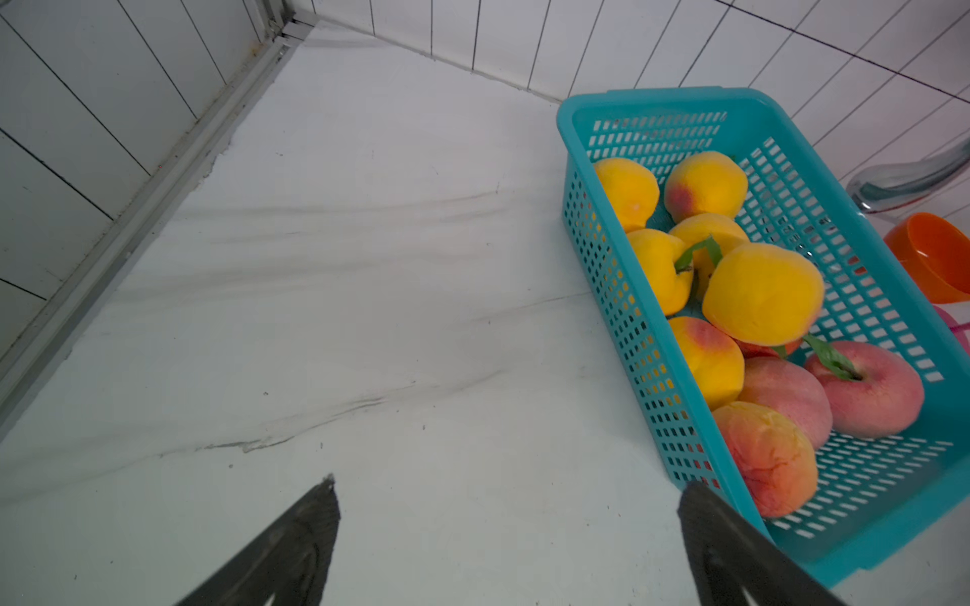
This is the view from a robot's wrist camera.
Measured against the claw, the teal perforated plastic basket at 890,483 lies right.
Measured along the approach axis, the fingertips are short of the yellow peach at 712,352 by 15.0 centimetres.
Compared with the jaws, the yellow peach at 712,352 is off to the right.
Depth-wise, along the approach, the teal perforated plastic basket lies in front of the fingers by 8.8 centimetres.
